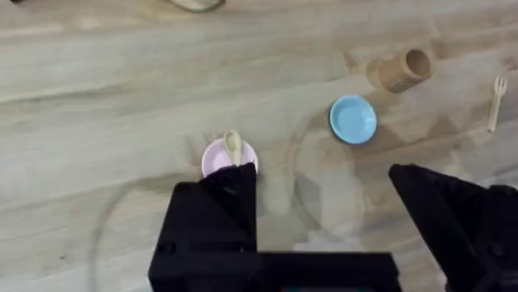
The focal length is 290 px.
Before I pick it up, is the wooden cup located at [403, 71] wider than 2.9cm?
yep
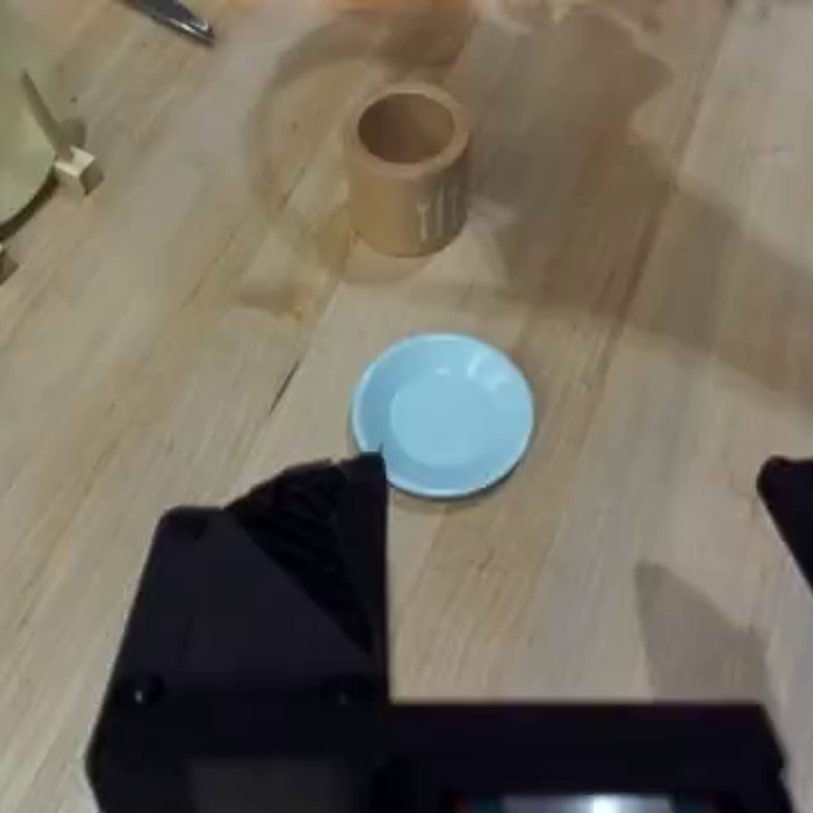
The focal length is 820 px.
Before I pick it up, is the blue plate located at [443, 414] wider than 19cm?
nope
